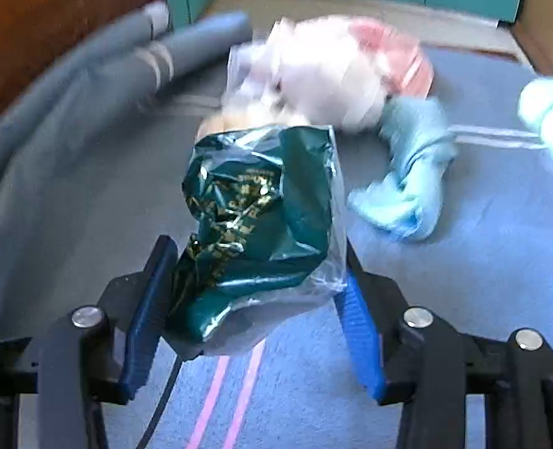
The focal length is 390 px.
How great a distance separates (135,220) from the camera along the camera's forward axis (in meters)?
0.23

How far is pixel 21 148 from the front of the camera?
16.8 centimetres

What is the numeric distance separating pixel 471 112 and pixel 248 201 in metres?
0.25

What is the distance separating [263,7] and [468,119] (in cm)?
130.7

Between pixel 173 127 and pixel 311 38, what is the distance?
4.82 inches

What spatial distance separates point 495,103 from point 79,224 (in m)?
0.33

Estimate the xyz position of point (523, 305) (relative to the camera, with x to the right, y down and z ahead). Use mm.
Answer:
(137, 52, 183)

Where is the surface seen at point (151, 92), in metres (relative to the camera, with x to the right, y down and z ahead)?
(-0.090, -0.093, 0.256)

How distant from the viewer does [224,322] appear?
0.329 ft

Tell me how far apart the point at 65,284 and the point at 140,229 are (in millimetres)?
57

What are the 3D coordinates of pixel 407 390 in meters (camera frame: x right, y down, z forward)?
(0.026, 0.035, 0.071)

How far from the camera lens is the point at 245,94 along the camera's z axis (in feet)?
0.78

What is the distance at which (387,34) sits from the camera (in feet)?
0.87

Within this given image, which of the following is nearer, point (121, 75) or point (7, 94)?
point (7, 94)

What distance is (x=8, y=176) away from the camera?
158 mm

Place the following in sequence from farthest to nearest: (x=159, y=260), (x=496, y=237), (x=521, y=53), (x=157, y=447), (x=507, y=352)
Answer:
(x=521, y=53) > (x=496, y=237) > (x=157, y=447) > (x=159, y=260) > (x=507, y=352)

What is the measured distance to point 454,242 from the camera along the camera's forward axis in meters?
0.21

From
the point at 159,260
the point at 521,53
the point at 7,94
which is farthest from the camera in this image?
the point at 521,53

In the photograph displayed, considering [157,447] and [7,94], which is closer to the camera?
[157,447]

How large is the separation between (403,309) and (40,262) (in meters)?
0.20

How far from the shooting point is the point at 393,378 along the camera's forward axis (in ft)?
0.23

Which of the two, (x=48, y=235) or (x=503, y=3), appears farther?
(x=503, y=3)

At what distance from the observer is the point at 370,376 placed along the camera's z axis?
0.08 metres
